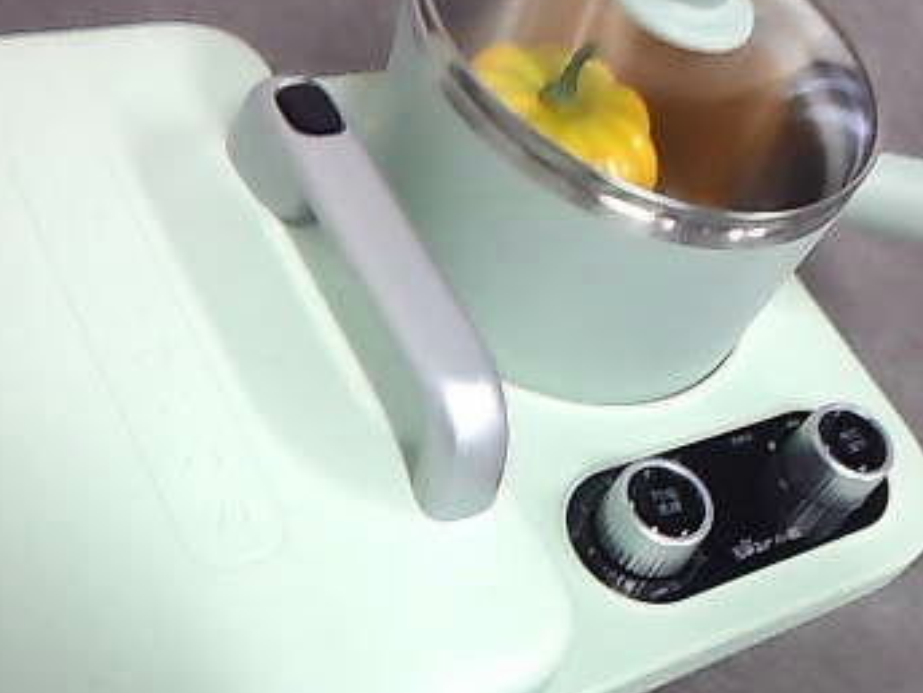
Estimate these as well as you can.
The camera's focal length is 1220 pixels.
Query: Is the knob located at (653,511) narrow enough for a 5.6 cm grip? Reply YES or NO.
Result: YES
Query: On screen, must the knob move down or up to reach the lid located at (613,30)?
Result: up
